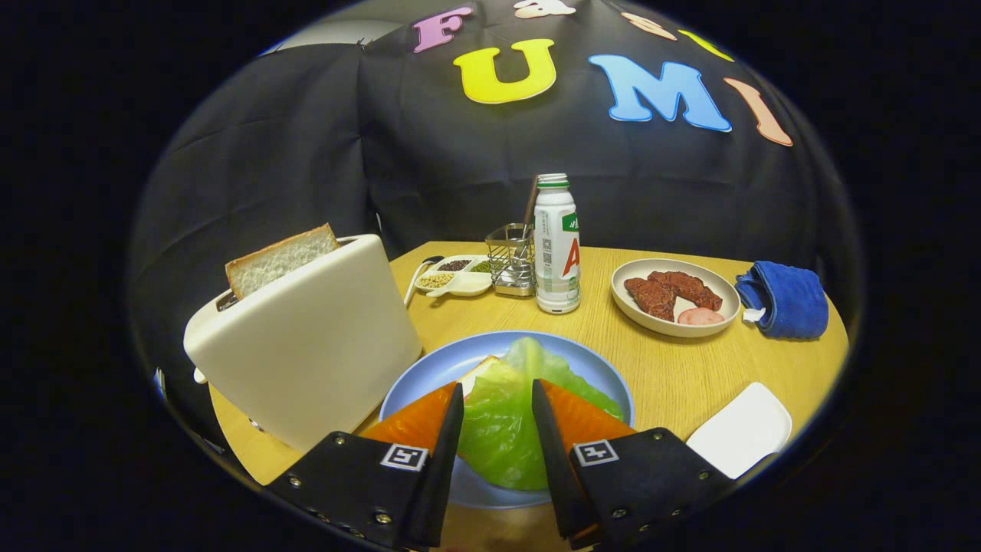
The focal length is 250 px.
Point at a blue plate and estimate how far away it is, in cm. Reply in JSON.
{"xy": [451, 361], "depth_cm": 24.5}
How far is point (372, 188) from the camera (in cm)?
76.6
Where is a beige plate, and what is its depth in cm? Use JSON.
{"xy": [641, 267], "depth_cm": 39.0}
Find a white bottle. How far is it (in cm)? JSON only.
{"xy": [556, 223], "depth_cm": 28.4}
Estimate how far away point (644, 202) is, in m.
0.499
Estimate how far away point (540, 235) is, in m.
0.304
